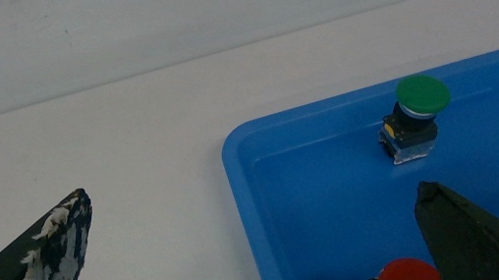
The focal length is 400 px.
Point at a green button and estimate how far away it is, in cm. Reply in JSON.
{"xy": [421, 92], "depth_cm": 30.4}
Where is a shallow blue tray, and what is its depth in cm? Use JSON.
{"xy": [325, 202], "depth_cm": 33.3}
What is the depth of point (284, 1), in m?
0.51
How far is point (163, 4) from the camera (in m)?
0.47
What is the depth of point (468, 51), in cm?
44.5
